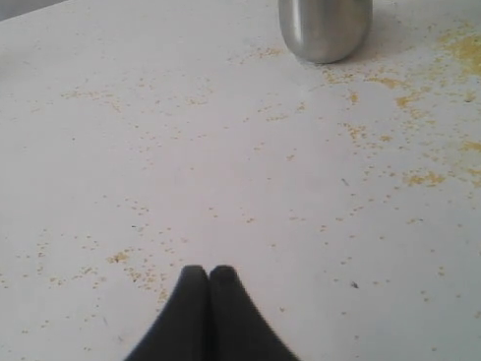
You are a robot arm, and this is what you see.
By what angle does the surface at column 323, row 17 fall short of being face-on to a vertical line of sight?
around 86°

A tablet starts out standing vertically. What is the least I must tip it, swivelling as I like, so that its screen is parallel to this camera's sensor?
around 43°

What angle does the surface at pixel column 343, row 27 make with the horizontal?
around 88°

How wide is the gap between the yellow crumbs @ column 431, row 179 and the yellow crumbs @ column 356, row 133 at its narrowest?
around 4.8 cm

